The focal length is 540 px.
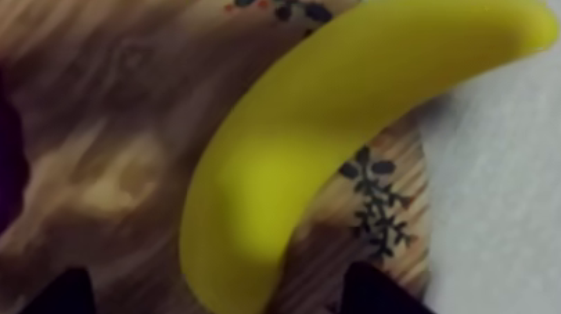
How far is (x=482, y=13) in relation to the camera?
0.495 feet

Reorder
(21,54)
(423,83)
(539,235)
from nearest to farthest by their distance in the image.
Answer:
(423,83)
(21,54)
(539,235)

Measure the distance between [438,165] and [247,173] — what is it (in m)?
0.079

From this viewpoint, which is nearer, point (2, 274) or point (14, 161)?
point (14, 161)

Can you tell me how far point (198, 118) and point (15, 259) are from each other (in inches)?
3.80

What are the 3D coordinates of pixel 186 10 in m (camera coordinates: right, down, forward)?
(-0.032, -0.052, 0.181)

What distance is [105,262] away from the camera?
0.199 m

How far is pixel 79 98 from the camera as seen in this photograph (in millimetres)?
187

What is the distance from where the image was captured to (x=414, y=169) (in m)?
0.188

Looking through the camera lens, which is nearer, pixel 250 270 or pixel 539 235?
pixel 250 270

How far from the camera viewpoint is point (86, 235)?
0.197 m

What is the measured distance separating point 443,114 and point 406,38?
0.173 feet

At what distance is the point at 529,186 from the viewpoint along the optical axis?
0.202 m

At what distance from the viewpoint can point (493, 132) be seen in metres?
0.197

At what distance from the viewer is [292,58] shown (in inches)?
6.18

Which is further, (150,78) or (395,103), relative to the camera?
(150,78)

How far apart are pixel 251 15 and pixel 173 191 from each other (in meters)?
0.070

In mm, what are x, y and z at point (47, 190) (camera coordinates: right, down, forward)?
(-90, 12, 193)

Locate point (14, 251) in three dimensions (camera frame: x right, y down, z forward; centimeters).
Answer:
(-10.7, 3.8, 19.6)

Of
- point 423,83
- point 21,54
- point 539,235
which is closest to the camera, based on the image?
point 423,83

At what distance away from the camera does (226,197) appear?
0.541 feet

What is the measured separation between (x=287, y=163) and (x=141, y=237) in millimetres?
71
